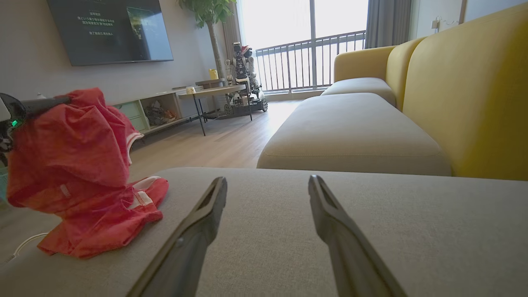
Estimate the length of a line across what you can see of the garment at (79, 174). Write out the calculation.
Real size ≈ 22.7 cm
Edges: (41, 115), (125, 244)
Apparent size = √((125 − 41)² + (244 − 115)²) = 154 px
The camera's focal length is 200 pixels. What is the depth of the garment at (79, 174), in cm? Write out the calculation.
Distance from the camera = focal length × real size / apparent size = 200 × 22.7 / 154 = 29.5 cm
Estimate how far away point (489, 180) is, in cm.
34.4
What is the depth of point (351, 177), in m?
0.398
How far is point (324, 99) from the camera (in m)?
1.336
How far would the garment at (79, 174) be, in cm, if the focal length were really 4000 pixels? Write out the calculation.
Distance from the camera = focal length × real size / apparent size = 4000 × 22.7 / 154 = 589.6 cm
